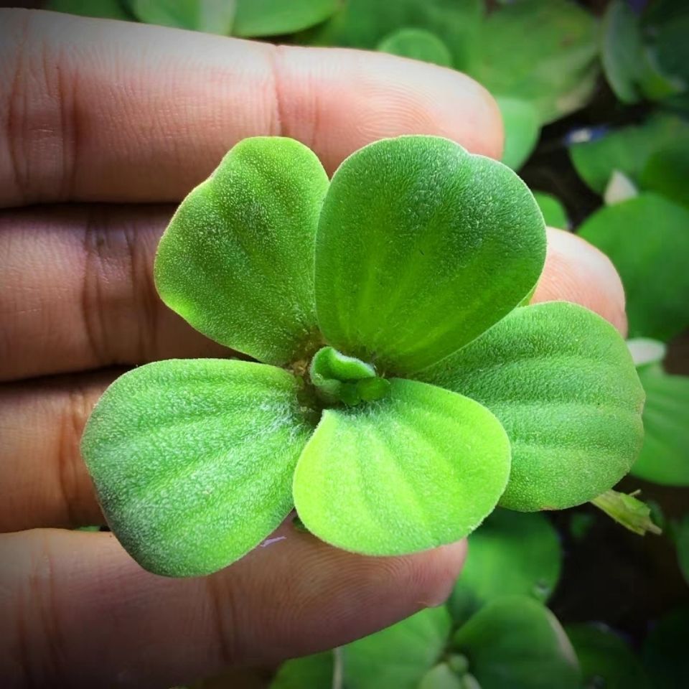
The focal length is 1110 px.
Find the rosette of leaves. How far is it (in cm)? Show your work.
Position in the image: (357, 364)
Opposite edges: (86, 429), (598, 317)
Size in pixels = √((598 − 86)² + (429 − 317)²) = 524 px
Actual size ≈ 5.6 cm
Depth = focal length × actual size ÷ size in pixels = 1110 × 5.6 ÷ 524 = 11.9 cm
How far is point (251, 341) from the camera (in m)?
0.126
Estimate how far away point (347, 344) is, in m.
0.124
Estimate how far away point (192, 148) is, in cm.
15.3
